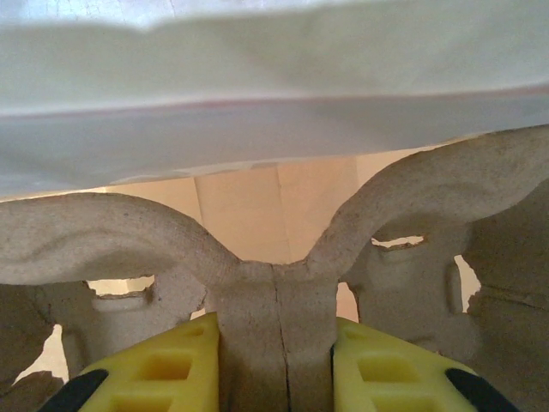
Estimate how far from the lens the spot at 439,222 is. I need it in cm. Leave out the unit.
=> 9.2
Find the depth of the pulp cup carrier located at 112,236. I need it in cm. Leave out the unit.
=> 7.1
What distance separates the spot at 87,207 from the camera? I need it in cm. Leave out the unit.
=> 6.8
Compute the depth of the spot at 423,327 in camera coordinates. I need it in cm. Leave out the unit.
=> 11.4
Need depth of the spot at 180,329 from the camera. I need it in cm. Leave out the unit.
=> 8.0
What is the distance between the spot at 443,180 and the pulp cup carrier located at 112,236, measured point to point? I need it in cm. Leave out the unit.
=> 7.3
